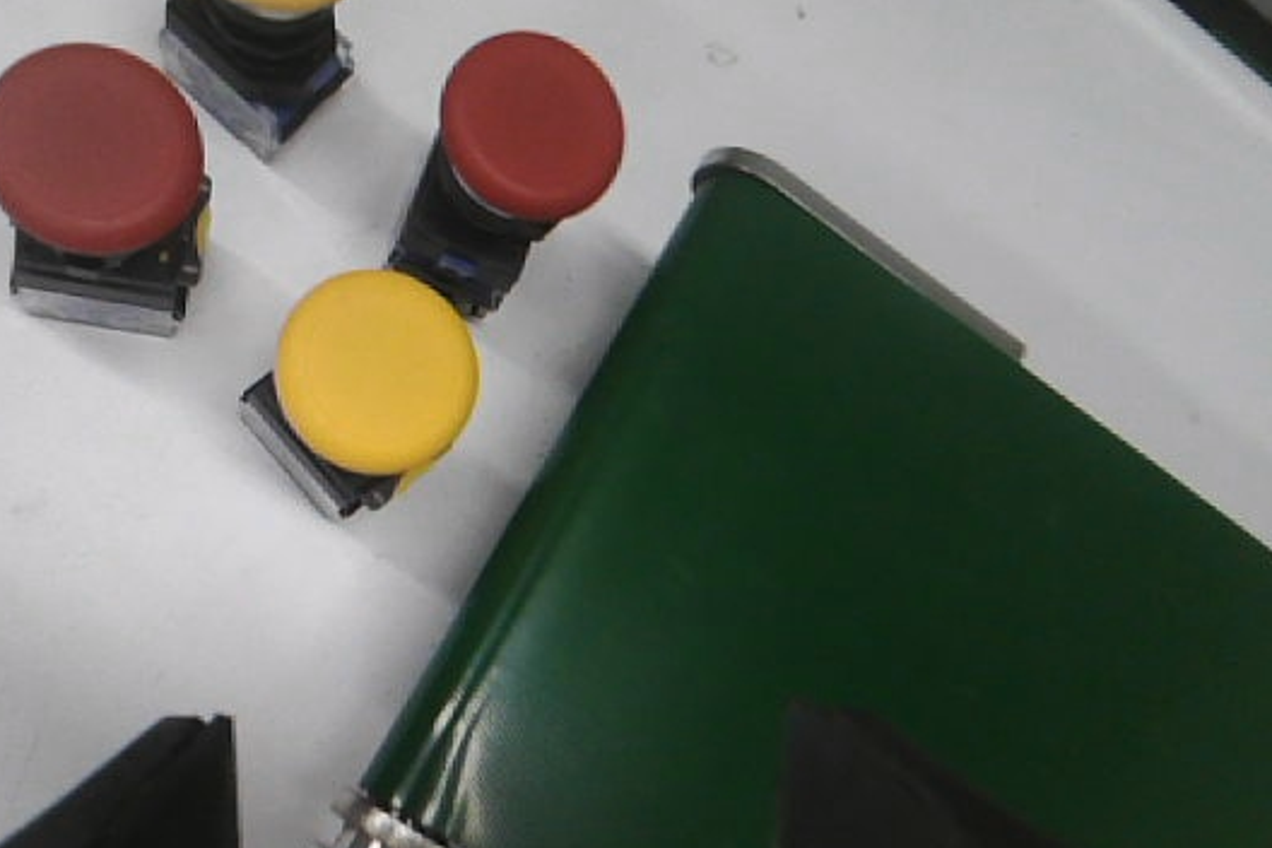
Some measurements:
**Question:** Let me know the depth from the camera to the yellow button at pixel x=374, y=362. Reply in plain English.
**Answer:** Along the camera's viewing axis, the yellow button at pixel x=374, y=362 is 22.0 cm out.

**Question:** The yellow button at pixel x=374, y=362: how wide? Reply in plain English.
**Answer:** A grasp on the yellow button at pixel x=374, y=362 requires a jaw opening of about 3.8 cm.

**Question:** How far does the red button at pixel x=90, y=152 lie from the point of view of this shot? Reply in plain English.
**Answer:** Measured from the camera, the red button at pixel x=90, y=152 is 21.2 cm away.

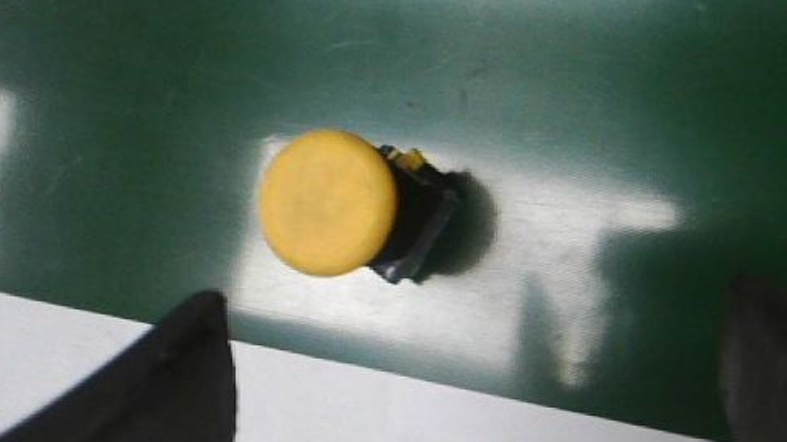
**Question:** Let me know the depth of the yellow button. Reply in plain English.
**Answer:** Along the camera's viewing axis, the yellow button is 20.4 cm out.

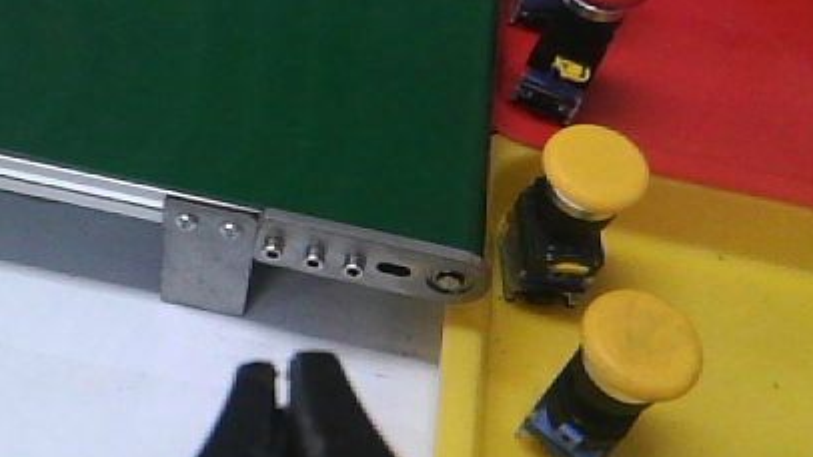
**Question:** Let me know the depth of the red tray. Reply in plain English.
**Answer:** Along the camera's viewing axis, the red tray is 49.4 cm out.

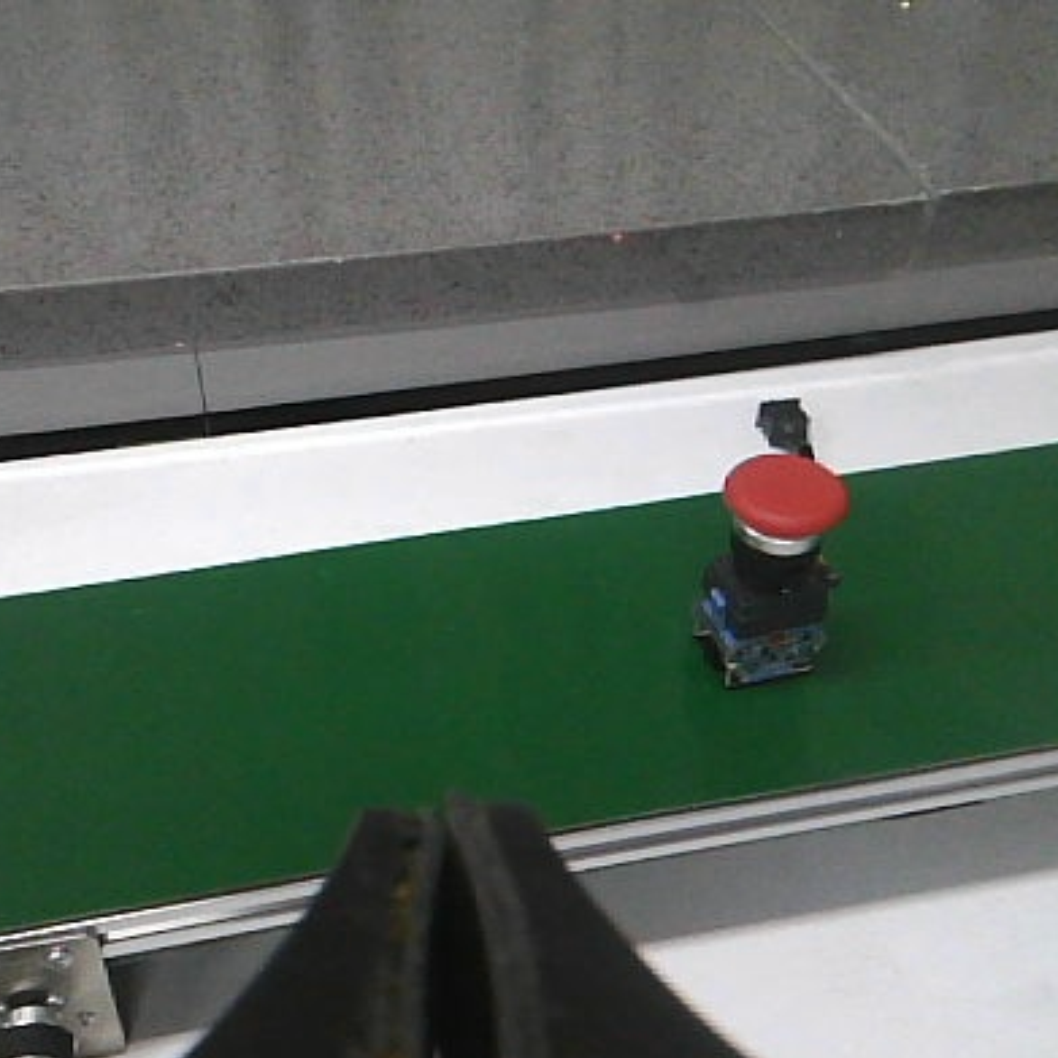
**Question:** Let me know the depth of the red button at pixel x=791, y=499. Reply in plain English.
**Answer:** Along the camera's viewing axis, the red button at pixel x=791, y=499 is 40.9 cm out.

